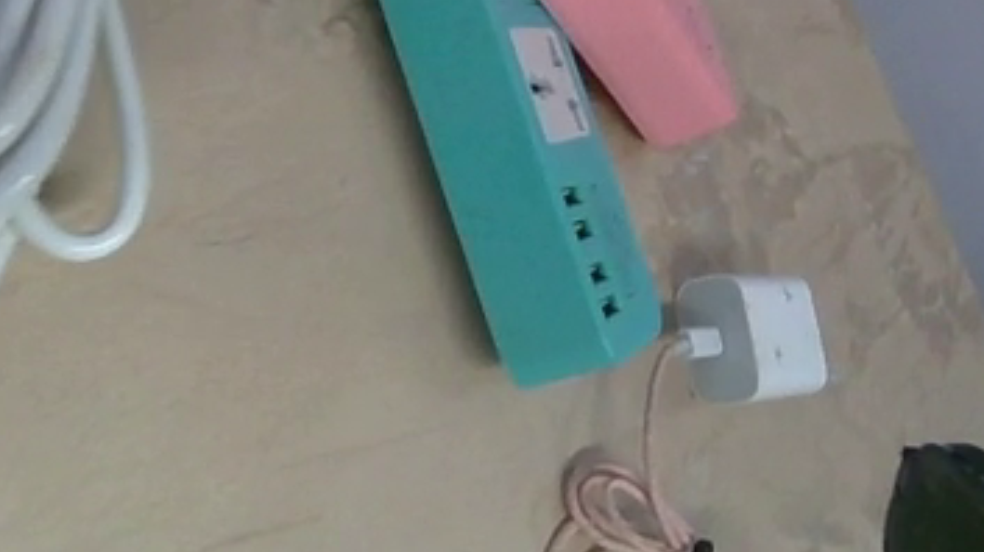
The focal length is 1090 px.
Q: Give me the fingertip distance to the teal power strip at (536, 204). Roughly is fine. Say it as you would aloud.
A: One hundred ninety-nine millimetres
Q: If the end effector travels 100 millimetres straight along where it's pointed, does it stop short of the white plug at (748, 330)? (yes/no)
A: Yes
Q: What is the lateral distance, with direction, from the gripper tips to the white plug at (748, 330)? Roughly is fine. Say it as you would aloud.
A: Right by one hundred thirteen millimetres
